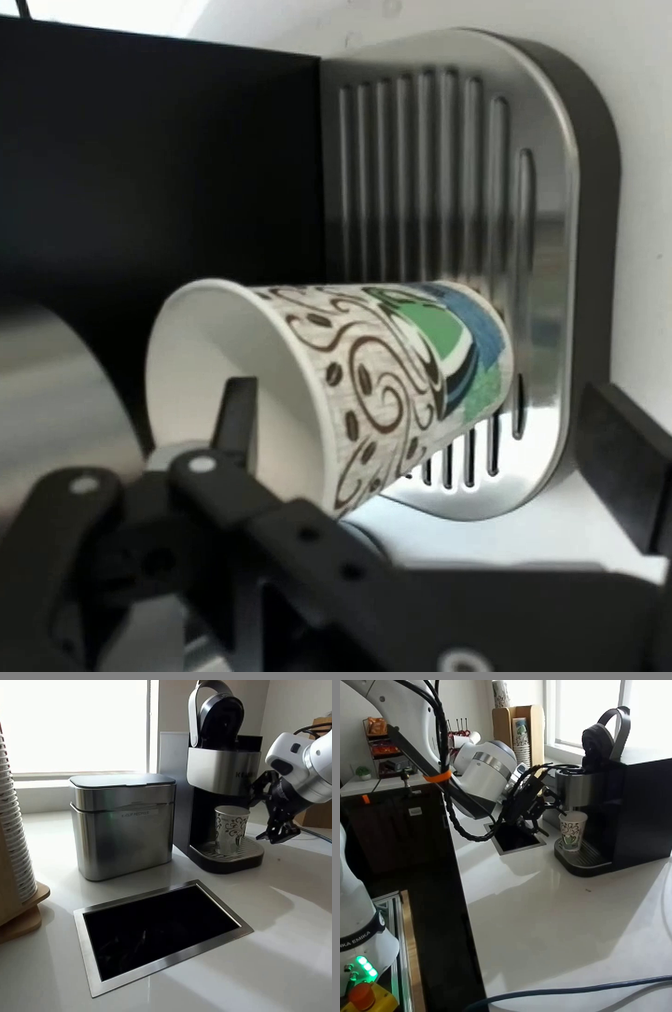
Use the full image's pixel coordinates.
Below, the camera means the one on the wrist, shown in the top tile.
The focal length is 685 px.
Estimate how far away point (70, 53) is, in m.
0.225
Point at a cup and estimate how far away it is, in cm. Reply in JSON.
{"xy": [380, 373], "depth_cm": 19.6}
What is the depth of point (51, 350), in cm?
14.9
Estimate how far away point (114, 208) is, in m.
0.242
